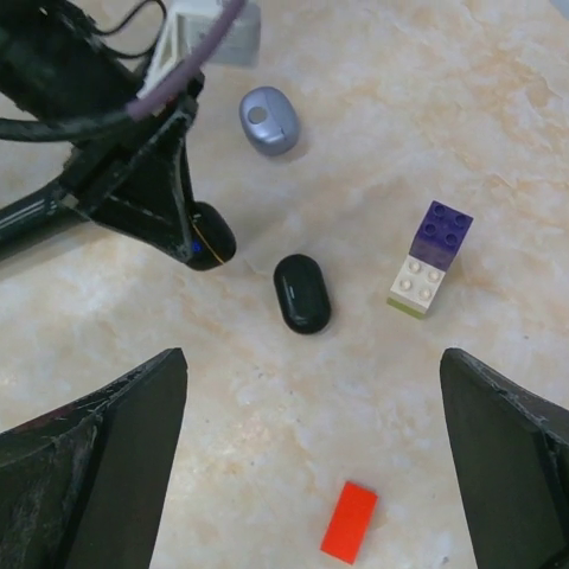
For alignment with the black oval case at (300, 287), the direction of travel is left.
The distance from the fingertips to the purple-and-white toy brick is 9.3 inches.
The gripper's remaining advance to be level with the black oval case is 7.2 inches.
